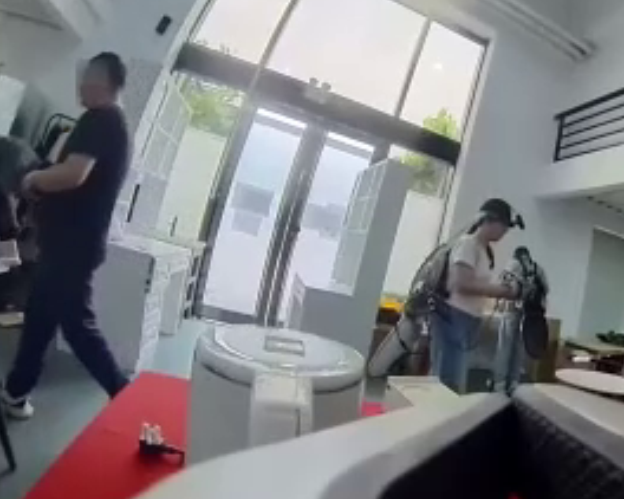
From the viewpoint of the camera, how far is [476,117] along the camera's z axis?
11.434 feet

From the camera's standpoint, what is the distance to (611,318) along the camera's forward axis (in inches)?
147.62

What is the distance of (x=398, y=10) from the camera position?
11.881 ft

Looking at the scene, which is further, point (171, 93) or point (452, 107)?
point (452, 107)

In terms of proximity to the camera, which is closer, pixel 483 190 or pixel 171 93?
pixel 171 93

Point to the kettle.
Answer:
[273, 391]

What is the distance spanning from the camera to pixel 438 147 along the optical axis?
362.4 cm

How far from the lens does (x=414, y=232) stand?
368.8 centimetres

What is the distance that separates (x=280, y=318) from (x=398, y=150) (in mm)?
2063

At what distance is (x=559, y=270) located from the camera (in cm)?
363.8

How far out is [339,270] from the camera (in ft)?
10.04

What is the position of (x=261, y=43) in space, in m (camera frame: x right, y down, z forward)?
(-0.651, -2.044, 3.576)

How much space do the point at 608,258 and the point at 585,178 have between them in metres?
1.81

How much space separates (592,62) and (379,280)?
148.60 inches

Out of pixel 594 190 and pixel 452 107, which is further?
pixel 452 107

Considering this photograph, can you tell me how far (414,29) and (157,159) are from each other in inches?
118.61

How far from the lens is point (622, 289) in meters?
3.74

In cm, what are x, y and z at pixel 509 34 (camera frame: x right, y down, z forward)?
(217.1, -270.8, 345.7)
